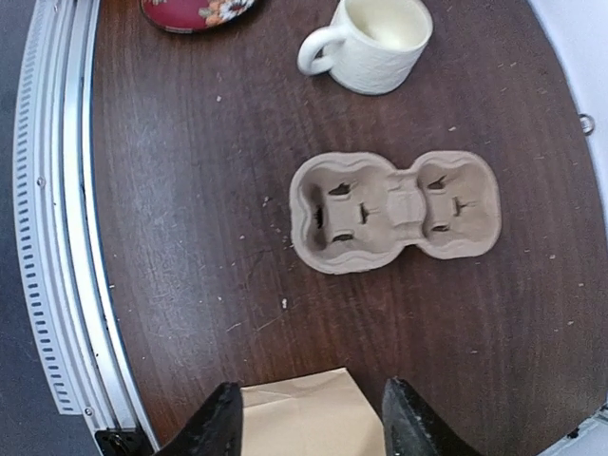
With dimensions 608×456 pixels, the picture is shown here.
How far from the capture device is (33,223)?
0.281m

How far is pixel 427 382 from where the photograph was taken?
1.047 ft

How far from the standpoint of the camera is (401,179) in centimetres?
29.6

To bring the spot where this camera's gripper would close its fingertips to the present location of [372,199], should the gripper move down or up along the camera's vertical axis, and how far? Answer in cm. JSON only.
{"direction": "up", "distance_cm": 8.0}

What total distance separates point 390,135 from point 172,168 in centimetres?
23.4

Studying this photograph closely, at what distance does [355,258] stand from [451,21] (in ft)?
1.187

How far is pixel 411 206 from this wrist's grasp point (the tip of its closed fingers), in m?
0.226

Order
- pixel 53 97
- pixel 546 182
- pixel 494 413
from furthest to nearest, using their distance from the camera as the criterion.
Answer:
pixel 546 182
pixel 494 413
pixel 53 97

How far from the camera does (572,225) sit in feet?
1.170

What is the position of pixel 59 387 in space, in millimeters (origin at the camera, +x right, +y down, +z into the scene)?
(-298, 193, 271)

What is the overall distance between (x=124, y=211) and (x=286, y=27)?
27.7 centimetres

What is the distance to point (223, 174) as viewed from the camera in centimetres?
31.2

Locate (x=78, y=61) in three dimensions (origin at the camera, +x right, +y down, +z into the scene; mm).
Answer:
(-294, -210, 301)

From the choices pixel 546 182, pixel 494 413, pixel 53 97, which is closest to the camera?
pixel 53 97

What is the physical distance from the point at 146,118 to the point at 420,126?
0.304 m

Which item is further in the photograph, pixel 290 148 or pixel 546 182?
pixel 546 182

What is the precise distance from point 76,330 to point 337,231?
30.9 cm

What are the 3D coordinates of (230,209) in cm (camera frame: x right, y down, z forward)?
(-7.7, -1.6, 31.1)

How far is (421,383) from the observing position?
0.318 m

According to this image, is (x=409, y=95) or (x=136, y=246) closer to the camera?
(x=136, y=246)

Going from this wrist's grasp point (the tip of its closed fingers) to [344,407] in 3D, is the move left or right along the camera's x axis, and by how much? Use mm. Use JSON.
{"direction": "right", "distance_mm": 26}

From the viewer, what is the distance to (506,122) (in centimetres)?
35.4

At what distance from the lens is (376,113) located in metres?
0.334

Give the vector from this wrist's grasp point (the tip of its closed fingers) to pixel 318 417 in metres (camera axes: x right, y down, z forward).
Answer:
(0.006, 0.091, 0.124)

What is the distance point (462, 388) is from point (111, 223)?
0.438 m

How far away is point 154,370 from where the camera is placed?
0.953 feet

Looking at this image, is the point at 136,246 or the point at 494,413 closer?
the point at 136,246
